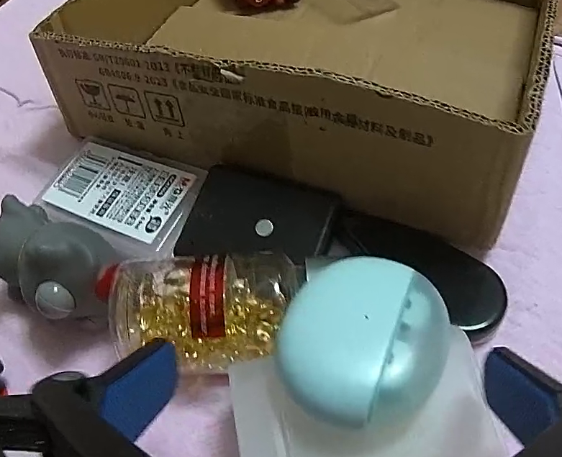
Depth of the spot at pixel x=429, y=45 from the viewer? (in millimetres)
Roughly 315 millimetres from the viewpoint.
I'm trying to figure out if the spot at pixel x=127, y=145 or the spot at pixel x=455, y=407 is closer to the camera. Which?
Should be the spot at pixel x=455, y=407.
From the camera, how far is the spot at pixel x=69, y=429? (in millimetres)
The spot at pixel x=69, y=429 sits about 74 millimetres away.
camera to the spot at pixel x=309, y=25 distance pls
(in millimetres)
Its depth is about 336 millimetres.
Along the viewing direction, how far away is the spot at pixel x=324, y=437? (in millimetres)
The spot at pixel x=324, y=437 sits about 150 millimetres away.
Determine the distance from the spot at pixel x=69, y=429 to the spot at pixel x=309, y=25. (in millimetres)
Straight line: 313 millimetres.
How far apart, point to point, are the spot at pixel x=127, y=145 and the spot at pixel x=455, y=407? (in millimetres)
~213 millimetres
